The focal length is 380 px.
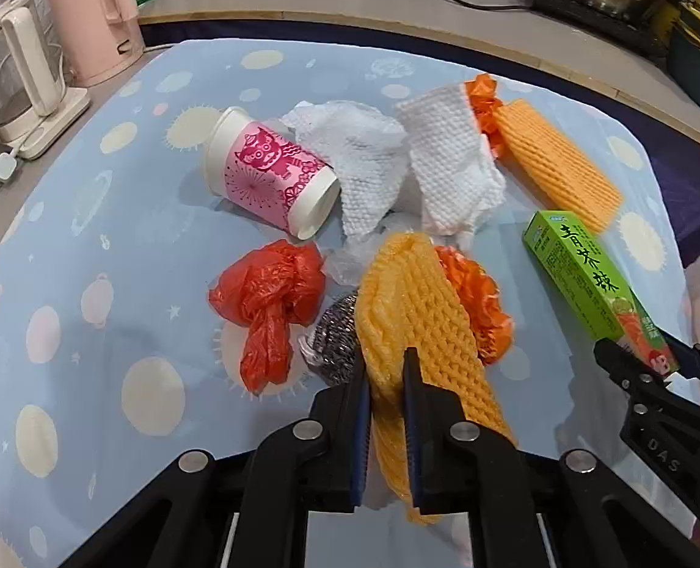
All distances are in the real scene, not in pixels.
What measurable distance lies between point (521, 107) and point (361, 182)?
0.172m

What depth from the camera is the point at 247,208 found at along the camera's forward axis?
257mm

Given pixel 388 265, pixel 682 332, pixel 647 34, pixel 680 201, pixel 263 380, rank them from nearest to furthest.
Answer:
pixel 388 265
pixel 263 380
pixel 682 332
pixel 647 34
pixel 680 201

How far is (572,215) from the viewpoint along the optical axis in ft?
0.772

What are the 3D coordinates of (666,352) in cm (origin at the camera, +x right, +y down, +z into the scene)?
(18.6, 4.5, 16.2)

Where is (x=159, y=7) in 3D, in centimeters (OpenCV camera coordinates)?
(-36.8, -49.3, 48.4)

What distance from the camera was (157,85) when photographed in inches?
14.72

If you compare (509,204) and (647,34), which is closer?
(509,204)

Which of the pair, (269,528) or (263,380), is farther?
(263,380)

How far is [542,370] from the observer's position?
0.219 metres

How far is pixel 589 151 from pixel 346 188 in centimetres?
28.2

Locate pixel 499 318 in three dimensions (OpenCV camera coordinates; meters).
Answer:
(0.082, 0.020, 0.197)

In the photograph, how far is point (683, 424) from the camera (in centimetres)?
10.8

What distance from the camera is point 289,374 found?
0.719 ft

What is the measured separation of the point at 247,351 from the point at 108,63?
0.568 metres

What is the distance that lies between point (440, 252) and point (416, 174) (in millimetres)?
50

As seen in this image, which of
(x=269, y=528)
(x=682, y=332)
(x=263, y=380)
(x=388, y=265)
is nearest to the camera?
(x=269, y=528)

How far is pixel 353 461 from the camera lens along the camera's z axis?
72 mm

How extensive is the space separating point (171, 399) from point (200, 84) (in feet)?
1.131

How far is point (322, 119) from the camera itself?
0.833ft

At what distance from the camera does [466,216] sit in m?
0.236

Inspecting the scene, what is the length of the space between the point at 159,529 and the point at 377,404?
0.235 ft

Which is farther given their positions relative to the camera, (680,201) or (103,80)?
(680,201)
